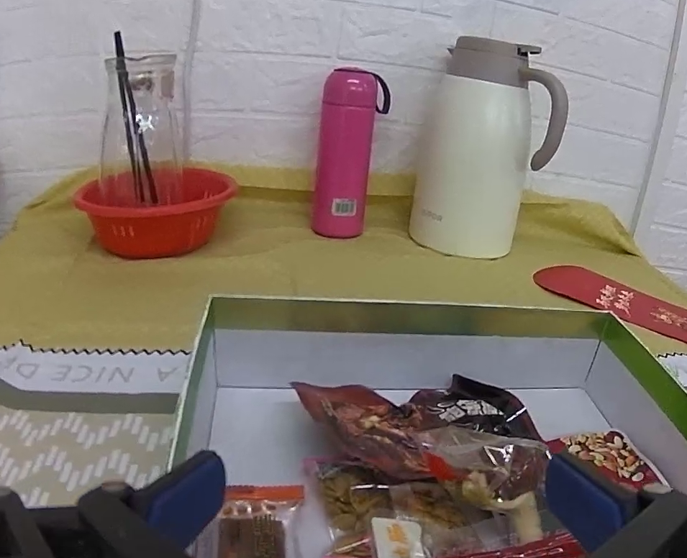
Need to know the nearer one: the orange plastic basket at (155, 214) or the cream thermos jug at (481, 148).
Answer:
orange plastic basket
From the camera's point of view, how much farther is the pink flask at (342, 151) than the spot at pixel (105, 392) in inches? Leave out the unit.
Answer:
10.6
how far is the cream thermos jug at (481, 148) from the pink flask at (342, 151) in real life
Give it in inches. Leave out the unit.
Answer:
6.2
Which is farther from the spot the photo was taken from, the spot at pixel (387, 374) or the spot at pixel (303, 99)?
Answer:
spot at pixel (303, 99)
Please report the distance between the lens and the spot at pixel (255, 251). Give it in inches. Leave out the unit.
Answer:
22.6
